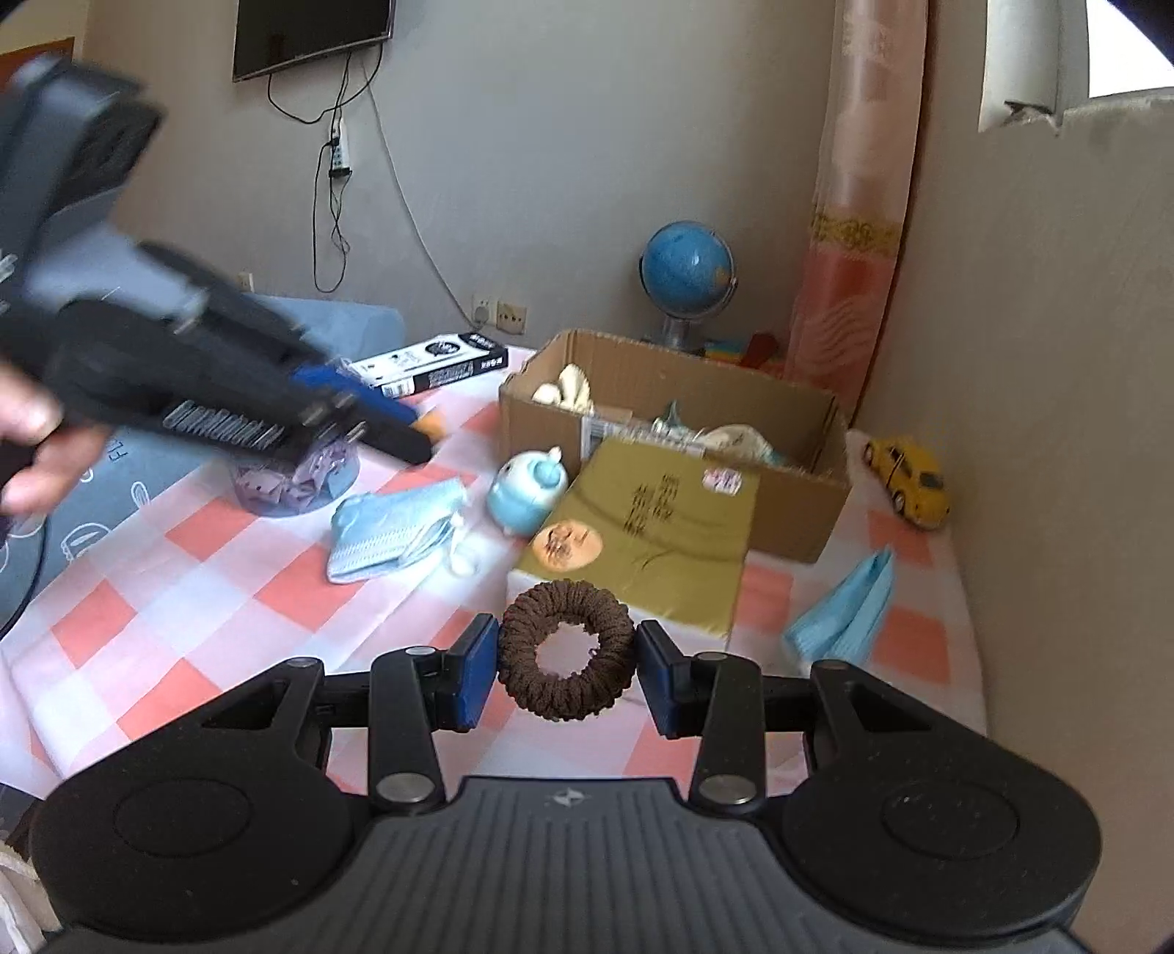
Q: How distant is the yellow toy car near (910, 475) from the blue face mask near (381, 531)?
A: 39.0cm.
Q: Looking at the picture, what's the actual width of the blue face mask near (381, 531)?
A: 4.2cm.
Q: Which one is closer up, the yellow toy car or the brown fuzzy hair scrunchie?
A: The brown fuzzy hair scrunchie.
